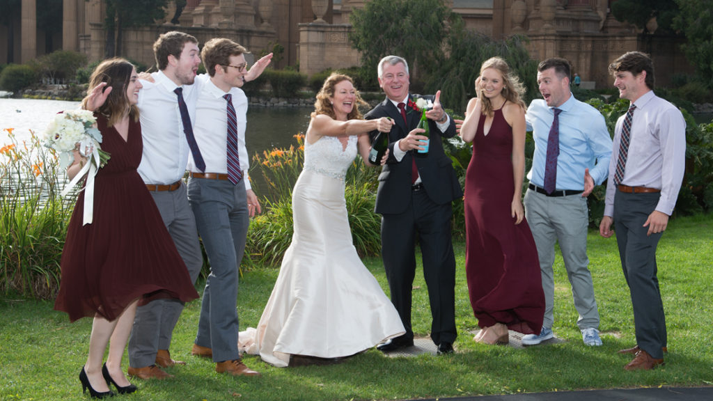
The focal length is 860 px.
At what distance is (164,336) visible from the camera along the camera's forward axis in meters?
6.02

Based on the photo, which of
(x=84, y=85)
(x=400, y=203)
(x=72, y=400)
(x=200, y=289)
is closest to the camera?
(x=72, y=400)

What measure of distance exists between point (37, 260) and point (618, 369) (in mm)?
5610

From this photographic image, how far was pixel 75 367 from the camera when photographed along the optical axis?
6.18 metres

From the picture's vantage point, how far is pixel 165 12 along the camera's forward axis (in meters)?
59.5

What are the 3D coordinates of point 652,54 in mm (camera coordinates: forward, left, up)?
(52000, -17993, 8859)

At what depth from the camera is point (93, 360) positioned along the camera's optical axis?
5230 millimetres

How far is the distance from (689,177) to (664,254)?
322cm

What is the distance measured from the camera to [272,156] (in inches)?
456

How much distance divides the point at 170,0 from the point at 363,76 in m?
20.9

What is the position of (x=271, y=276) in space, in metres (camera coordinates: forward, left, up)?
(9.70, 0.97, -0.86)

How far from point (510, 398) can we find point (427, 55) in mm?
38467

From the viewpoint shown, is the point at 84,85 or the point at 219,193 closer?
the point at 219,193

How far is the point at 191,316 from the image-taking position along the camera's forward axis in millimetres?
7859

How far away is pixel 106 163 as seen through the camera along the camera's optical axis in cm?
521

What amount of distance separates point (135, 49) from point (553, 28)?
91.3 feet

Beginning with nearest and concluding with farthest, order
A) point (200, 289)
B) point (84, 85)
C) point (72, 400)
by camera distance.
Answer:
point (72, 400)
point (200, 289)
point (84, 85)

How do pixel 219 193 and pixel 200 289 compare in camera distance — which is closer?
pixel 219 193

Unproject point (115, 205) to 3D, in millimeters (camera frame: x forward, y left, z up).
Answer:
(5227, 1468, -28)

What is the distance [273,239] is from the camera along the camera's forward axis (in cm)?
1060

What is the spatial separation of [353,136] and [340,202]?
497 mm

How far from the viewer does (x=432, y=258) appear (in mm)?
6480

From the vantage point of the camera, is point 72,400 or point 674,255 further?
point 674,255
